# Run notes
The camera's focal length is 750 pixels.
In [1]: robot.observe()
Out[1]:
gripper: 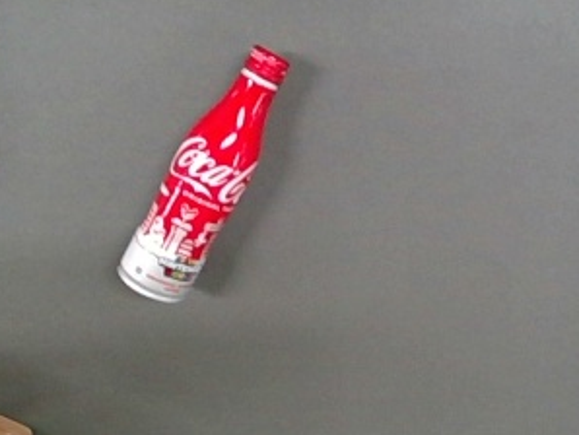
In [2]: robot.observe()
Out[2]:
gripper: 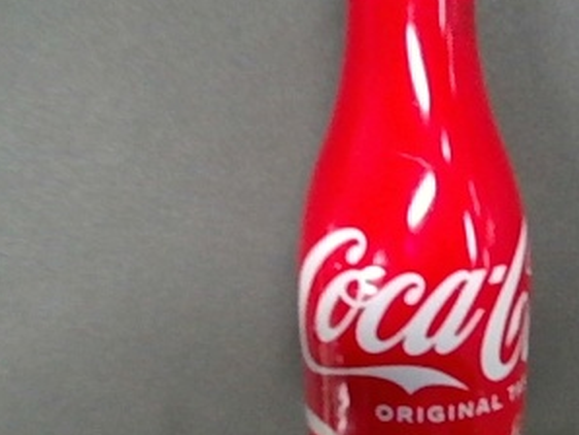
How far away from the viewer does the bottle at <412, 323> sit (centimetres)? 13.9
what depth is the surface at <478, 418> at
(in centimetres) 14.3
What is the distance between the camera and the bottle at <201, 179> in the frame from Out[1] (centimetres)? 50.2
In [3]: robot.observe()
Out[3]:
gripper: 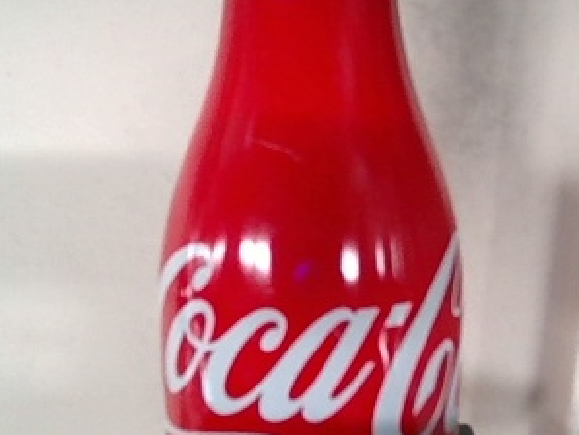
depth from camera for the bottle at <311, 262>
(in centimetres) 10.0
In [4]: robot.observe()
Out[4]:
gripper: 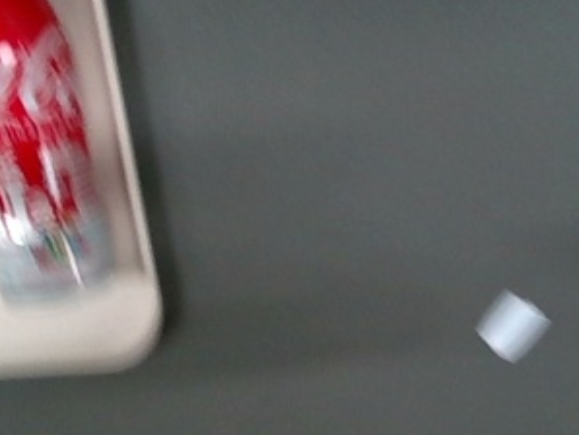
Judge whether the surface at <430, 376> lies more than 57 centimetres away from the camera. no
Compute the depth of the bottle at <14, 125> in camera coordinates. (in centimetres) 32.5
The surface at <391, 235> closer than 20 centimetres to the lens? no
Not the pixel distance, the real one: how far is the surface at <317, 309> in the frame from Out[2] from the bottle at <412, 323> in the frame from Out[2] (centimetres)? 2.0
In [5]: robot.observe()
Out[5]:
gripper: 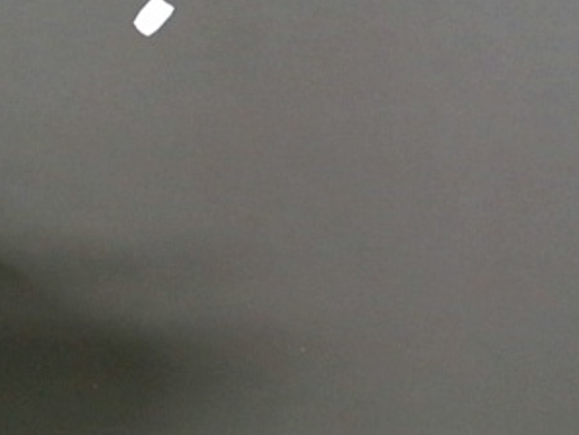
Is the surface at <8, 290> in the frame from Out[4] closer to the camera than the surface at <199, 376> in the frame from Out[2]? no
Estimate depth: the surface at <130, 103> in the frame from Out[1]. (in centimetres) 54.9
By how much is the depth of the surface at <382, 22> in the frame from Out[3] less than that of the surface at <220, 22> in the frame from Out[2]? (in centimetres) 8.4
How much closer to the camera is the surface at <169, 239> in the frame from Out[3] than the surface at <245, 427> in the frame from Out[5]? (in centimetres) 53.8
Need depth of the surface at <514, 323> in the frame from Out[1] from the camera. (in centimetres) 55.4
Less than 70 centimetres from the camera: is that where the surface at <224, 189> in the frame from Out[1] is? yes
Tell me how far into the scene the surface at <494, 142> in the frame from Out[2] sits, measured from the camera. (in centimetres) 14.7
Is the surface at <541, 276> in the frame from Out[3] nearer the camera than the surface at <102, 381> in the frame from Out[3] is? yes
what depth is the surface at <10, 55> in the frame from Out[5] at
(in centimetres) 58.5
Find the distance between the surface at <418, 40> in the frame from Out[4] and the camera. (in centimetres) 33.3
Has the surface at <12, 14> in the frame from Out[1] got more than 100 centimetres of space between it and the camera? no
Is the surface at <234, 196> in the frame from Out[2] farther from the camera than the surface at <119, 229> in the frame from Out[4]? no
